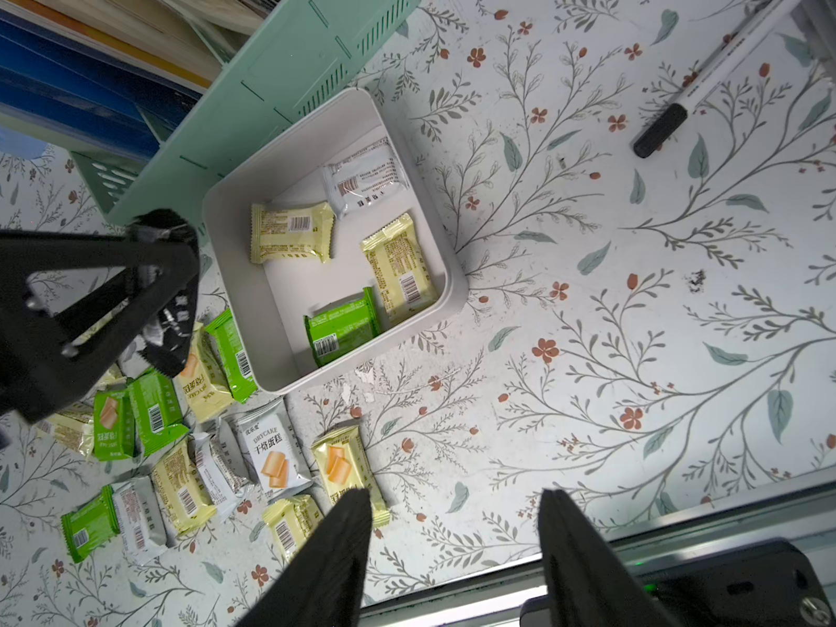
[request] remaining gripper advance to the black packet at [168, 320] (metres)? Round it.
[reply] 0.10 metres
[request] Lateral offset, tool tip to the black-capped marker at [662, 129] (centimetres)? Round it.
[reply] Right by 15 centimetres
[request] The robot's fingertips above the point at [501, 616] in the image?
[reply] Yes
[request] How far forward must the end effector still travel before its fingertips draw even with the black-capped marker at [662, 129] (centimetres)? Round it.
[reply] 23 centimetres
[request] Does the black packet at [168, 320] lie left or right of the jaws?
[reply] Left
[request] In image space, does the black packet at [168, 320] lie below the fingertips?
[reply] No
